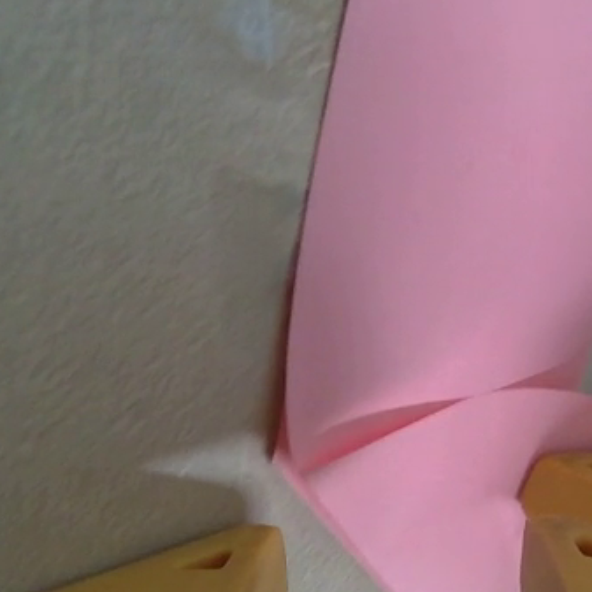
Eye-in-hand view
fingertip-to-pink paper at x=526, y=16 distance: 81mm
